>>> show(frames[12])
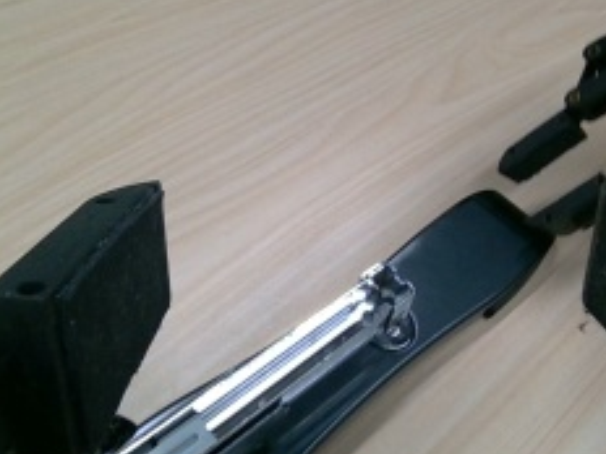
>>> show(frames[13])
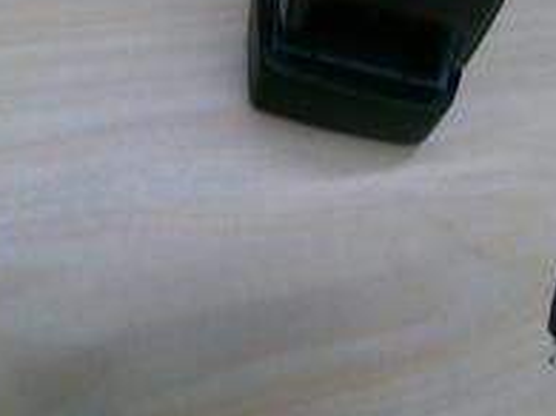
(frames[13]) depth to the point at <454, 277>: 146mm
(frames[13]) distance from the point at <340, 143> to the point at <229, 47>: 37mm
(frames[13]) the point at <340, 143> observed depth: 152mm
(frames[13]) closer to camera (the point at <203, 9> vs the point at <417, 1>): the point at <417, 1>
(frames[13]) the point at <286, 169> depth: 147mm
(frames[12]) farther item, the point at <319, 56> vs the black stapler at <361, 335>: the point at <319, 56>
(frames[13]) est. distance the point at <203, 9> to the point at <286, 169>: 47mm
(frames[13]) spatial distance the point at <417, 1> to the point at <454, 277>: 62mm
